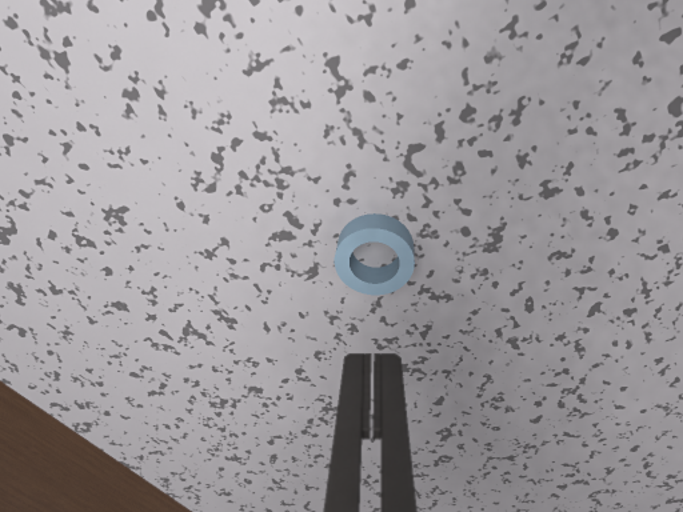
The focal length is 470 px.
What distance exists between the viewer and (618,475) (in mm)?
423

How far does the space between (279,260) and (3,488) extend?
215.8 cm

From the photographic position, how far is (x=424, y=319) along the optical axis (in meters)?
0.34

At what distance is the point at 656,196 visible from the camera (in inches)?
10.77

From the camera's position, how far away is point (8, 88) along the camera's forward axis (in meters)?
0.29

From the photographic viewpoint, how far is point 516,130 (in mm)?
263

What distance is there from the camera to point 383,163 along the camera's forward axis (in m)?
0.28

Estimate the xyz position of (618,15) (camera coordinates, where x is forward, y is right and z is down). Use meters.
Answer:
(0.227, 0.137, -0.119)

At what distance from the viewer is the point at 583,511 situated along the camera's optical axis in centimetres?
46.1

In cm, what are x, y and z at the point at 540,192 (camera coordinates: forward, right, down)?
(28.1, 12.3, -3.9)

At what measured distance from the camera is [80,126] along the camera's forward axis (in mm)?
293

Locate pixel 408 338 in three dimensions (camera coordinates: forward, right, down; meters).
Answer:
(0.356, 0.053, 0.063)

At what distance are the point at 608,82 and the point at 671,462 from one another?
36.3cm

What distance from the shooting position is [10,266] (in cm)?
35.8
